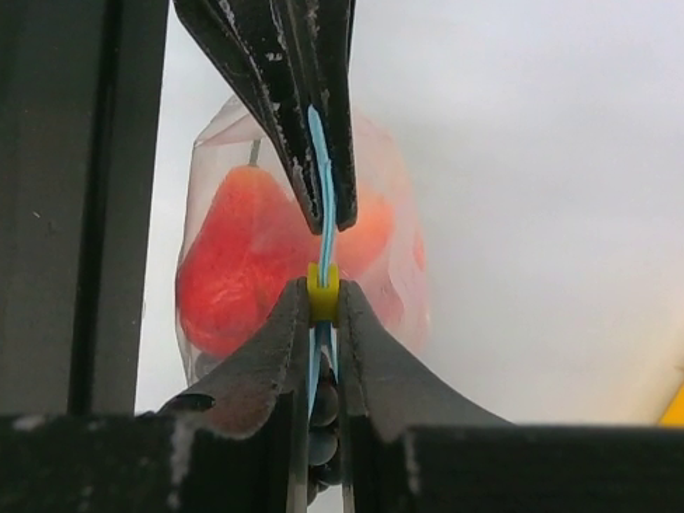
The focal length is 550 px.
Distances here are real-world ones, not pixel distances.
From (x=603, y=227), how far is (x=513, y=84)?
118 mm

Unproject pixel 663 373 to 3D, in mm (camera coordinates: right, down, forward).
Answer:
(214, 77, 368)

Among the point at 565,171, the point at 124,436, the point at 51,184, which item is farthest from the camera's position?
the point at 565,171

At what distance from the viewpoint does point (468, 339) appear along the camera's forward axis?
34.7 centimetres

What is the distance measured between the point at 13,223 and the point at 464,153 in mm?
282

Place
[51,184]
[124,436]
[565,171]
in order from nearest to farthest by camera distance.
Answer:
[124,436] < [51,184] < [565,171]

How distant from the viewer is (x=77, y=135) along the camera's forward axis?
326mm

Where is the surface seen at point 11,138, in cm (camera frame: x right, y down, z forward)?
(-19.2, -7.0, 31.9)

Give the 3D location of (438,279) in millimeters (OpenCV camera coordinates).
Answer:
(62, 13, 353)

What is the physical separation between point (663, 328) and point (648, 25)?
0.233 meters

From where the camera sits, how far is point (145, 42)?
351 mm

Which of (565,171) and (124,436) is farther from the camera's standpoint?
(565,171)

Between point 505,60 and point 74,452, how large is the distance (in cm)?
41.8

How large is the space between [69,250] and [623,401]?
353 mm

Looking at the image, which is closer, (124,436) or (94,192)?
(124,436)

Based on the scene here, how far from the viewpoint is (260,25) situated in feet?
0.431

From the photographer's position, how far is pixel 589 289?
373mm

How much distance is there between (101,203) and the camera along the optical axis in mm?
320

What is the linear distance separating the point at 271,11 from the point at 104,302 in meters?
0.229

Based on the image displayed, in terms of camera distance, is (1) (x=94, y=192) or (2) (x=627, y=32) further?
(2) (x=627, y=32)

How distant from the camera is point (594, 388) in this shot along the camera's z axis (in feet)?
1.167

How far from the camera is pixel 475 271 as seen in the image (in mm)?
360

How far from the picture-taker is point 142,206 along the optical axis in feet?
1.071
